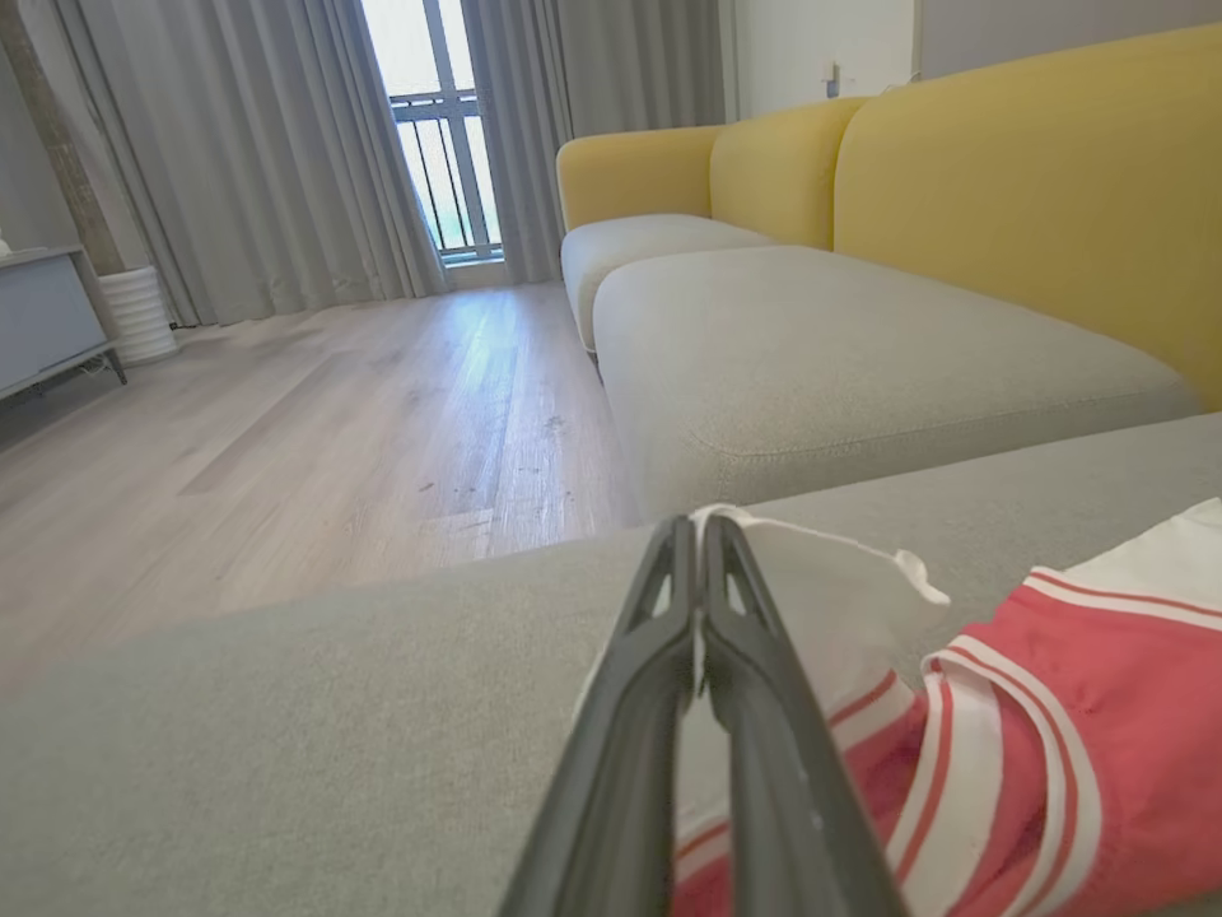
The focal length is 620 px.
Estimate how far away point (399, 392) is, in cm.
186.4
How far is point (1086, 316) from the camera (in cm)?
79.8
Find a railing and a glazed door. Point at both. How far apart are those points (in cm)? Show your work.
Railing: at (447, 164), depth ≈ 324.1 cm
Glazed door: at (441, 77), depth ≈ 306.0 cm
Gap across the image ≈ 36.2 cm
Depth gap = 324.1 - 306.0 = 18.1 cm
Straight-line distance = √(gap across the image² + depth gap²) = √(36.2² + 18.1²) = 40.5 cm
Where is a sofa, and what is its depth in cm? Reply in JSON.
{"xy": [875, 369], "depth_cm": 62.6}
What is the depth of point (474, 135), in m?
3.202
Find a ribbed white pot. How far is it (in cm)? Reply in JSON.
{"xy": [138, 312], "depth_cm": 241.5}
